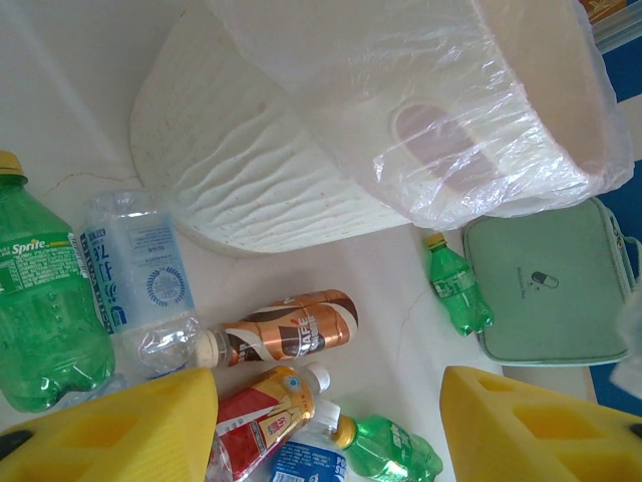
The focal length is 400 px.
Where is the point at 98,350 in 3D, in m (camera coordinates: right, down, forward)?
(-0.140, 0.070, 0.246)

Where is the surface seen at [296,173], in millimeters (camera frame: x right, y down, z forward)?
(-15, -39, 229)

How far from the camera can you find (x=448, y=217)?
0.202 meters

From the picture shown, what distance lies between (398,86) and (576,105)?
0.210m

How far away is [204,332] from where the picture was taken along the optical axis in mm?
327

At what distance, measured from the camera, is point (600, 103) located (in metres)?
0.281

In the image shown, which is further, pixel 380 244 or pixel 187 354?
pixel 380 244

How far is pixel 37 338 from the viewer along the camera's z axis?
22.5 centimetres

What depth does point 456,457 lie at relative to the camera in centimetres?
8.5

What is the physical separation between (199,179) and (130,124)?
11.9cm

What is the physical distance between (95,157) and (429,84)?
0.284 m

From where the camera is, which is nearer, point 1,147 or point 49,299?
point 49,299

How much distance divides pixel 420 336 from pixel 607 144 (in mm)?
379

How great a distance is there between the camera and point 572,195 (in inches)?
7.96

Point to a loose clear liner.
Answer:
(502, 131)

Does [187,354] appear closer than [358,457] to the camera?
Yes

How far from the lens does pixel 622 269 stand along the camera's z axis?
54.9 cm

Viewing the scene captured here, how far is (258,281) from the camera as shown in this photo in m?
0.401
